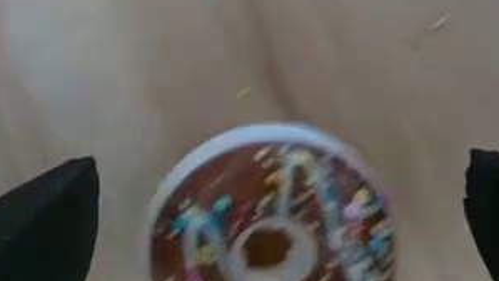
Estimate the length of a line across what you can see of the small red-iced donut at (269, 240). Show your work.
Physical size: about 4.6 cm
Edge pixels: (149, 245), (393, 245)
Size in pixels = 393 - 149 = 244 px
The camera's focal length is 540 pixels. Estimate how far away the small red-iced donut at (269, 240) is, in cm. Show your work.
Depth = focal length * physical size / size in pixels = 540 * 4.6 / 244 = 10.2 cm
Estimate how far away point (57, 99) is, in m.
0.115
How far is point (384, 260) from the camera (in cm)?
10.2
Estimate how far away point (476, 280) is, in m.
0.122
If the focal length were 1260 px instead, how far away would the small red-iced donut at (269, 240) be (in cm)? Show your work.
Depth = focal length * physical size / size in pixels = 1260 * 4.6 / 244 = 23.8 cm
